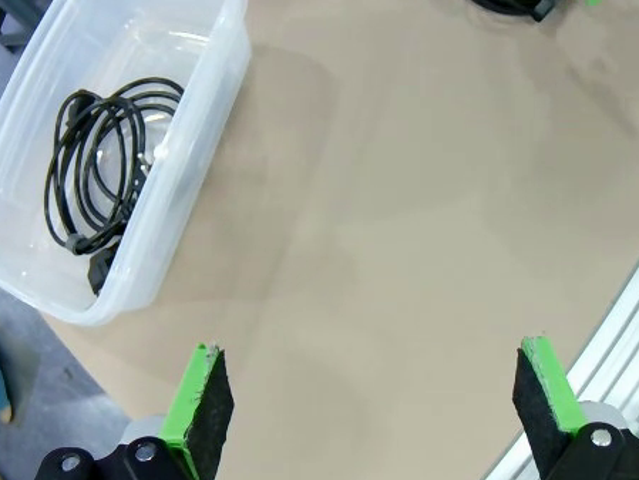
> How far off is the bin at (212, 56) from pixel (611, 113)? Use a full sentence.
The real-world distance between pixel (611, 113) and the bin at (212, 56) is approximately 38.0 centimetres.
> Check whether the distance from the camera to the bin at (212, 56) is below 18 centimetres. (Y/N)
N
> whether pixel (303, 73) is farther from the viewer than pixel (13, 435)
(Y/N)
N
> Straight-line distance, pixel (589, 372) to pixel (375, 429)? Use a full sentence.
Measured point to point, pixel (589, 372) and pixel (375, 429) are 28.8 centimetres apart.
